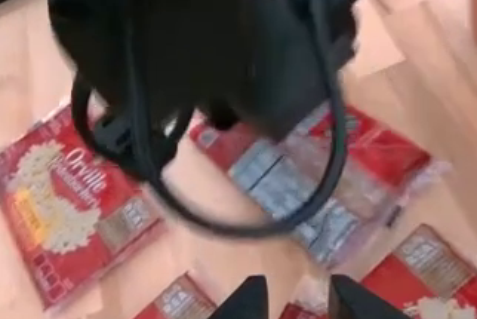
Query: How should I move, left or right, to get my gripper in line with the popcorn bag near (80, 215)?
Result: left
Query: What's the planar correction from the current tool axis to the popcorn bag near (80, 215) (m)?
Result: left 0.146, down 0.076
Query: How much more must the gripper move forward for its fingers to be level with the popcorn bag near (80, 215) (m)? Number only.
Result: 0.244
